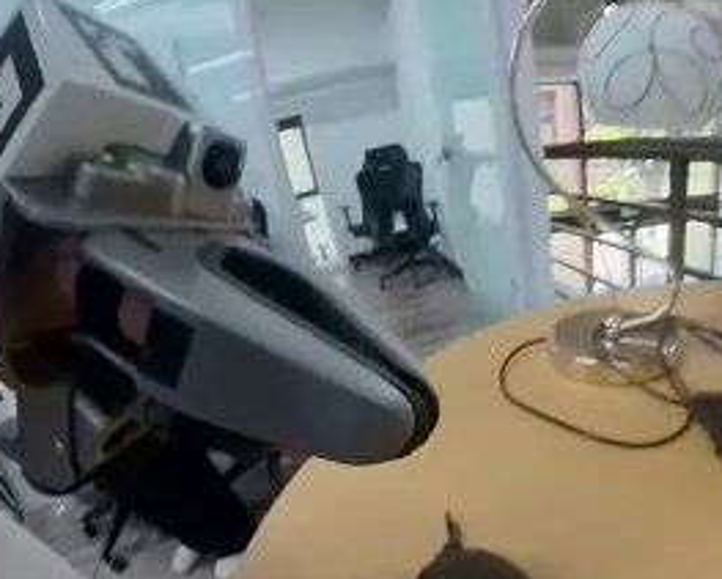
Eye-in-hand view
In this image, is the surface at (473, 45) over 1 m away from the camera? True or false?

True

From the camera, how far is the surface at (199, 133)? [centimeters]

~15.3 cm

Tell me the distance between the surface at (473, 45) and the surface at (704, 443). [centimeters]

~201.4 cm

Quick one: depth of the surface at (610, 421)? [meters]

~0.303 m

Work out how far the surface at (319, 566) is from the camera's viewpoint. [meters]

~0.260 m

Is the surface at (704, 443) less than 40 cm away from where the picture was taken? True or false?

True

